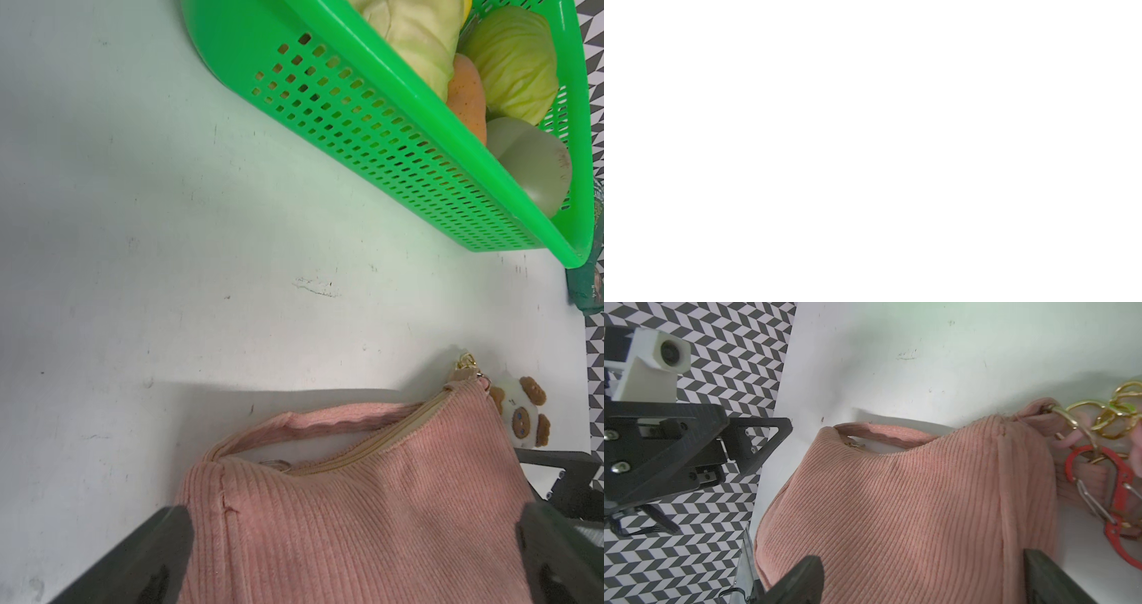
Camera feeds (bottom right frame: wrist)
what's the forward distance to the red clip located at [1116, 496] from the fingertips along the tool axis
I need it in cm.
I'd say 1.8 centimetres.
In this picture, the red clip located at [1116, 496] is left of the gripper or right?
The answer is right.
